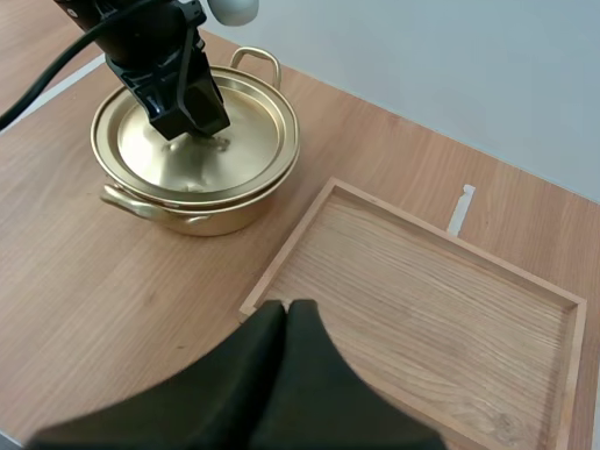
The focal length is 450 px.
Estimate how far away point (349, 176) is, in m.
0.47
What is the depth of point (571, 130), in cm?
45.3
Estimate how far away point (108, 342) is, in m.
0.34
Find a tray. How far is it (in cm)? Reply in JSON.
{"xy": [430, 299], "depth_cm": 39.3}
